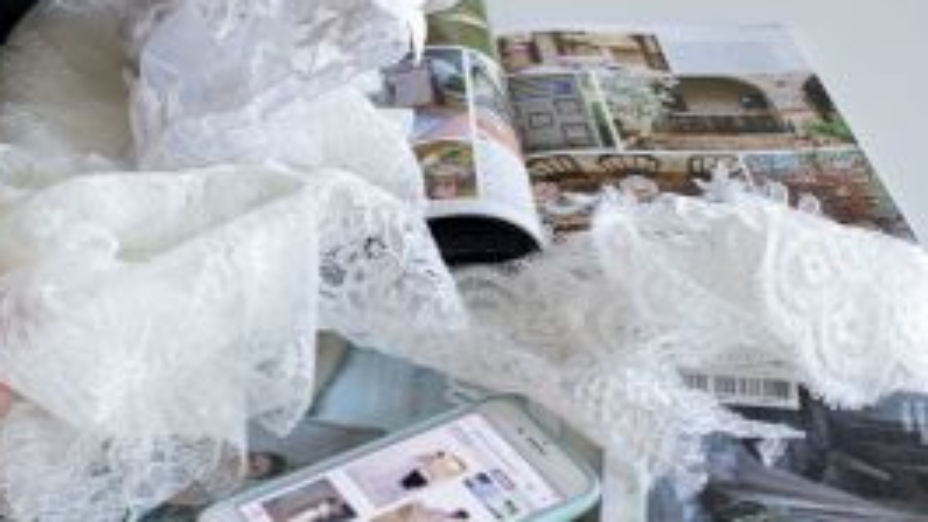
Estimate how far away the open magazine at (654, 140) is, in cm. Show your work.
Endpoints: (403, 76), (911, 237)
Physical size: about 29.6 cm
Size in the image = sqrt((911 - 403)^2 + (237 - 76)^2) = 533 px
Focal length: about 1650 px
Depth = focal length * physical size / size in the image = 1650 * 29.6 / 533 = 91.6 cm
